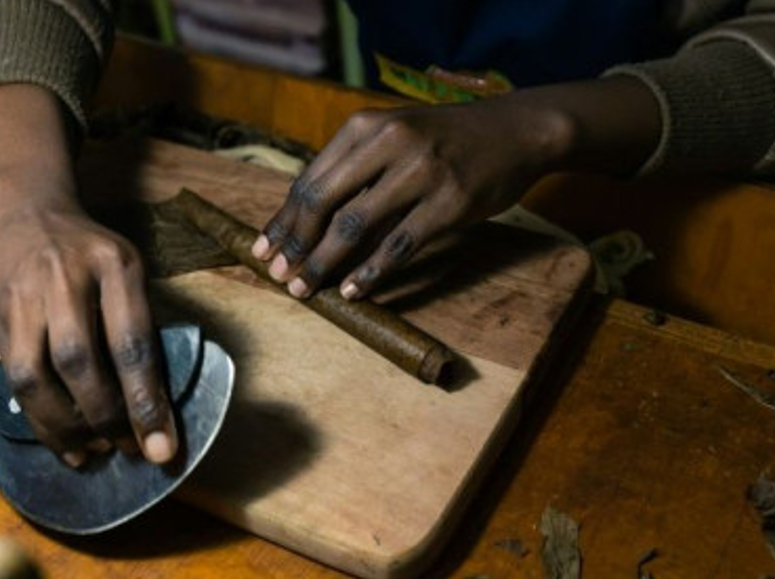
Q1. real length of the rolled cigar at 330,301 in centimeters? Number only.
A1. 15.4

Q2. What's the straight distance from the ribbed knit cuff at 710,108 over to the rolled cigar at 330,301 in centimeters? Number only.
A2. 21.8

